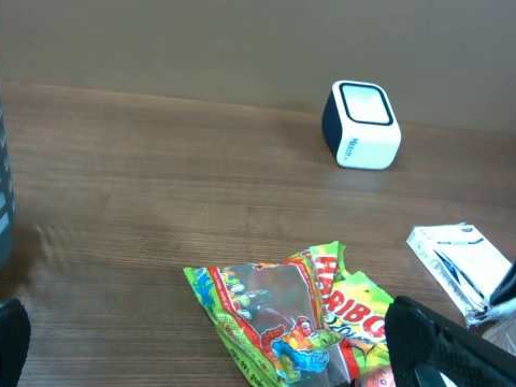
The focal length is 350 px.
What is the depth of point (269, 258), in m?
0.363
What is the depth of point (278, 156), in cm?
51.6
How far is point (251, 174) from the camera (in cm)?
47.2
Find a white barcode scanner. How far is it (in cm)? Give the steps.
Position in the image: (362, 134)
Edge pixels: (323, 125), (398, 125)
Span in pixels = 398 − 323 = 75 px
Real span ≈ 10.6 cm
Depth = focal length × real span ÷ span in pixels = 350 × 10.6 ÷ 75 = 49.5 cm
